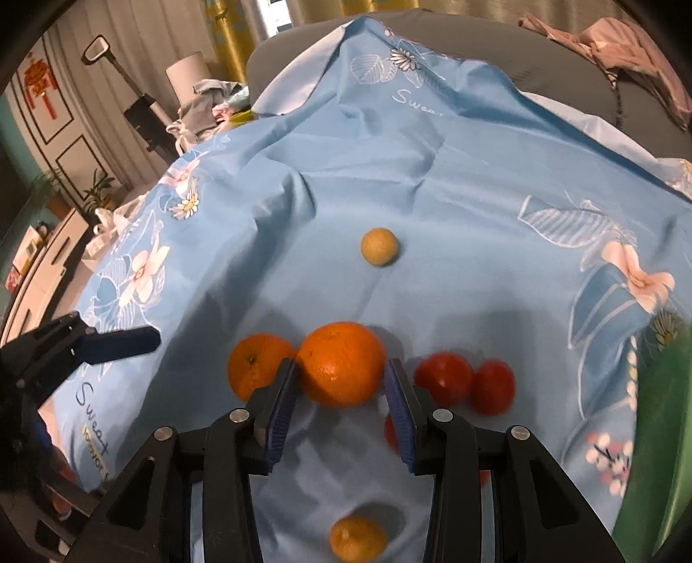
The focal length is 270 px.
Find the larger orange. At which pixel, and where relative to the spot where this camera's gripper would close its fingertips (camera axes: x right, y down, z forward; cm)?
[341, 364], offset (-0.3, -0.7, -1.3)

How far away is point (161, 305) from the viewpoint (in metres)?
0.207

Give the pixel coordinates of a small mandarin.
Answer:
(358,538)

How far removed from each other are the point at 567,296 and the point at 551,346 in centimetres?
4.4

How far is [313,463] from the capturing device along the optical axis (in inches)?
4.84

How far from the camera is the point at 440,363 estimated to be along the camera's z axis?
12.0 centimetres

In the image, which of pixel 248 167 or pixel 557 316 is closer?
pixel 557 316

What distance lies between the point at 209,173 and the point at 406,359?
322mm

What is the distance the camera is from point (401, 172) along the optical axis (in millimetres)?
197

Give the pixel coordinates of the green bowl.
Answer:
(657, 433)

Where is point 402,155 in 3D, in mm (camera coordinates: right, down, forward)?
(52, -130, 217)

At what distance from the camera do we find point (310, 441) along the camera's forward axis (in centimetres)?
13.0

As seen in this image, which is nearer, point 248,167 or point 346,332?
point 346,332

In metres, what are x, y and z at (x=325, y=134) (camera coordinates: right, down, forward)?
(-0.027, -0.229, 0.324)

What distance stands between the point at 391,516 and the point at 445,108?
1.661 ft

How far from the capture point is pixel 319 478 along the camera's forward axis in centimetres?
11.8

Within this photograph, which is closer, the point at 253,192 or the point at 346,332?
the point at 346,332

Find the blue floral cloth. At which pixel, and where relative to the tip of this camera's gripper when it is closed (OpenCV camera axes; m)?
[454,182], offset (0.085, -0.126, 0.053)

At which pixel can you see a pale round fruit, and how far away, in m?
[379,247], 0.176 m

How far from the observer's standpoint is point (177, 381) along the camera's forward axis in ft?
0.467

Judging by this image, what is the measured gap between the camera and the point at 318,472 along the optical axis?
12.0 cm

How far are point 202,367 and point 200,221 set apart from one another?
0.585 ft
